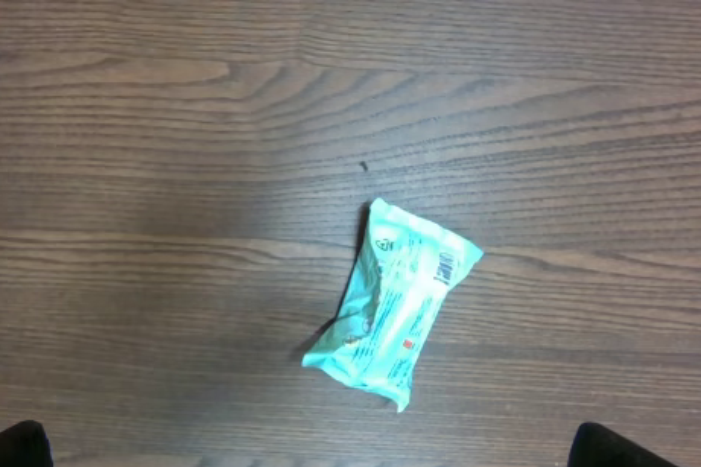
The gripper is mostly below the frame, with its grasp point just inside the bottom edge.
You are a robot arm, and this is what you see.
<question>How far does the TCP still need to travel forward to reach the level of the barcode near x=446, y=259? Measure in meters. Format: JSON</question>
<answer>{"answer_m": 0.23}</answer>
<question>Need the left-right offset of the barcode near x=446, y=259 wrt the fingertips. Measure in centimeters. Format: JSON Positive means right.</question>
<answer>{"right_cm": 10}</answer>
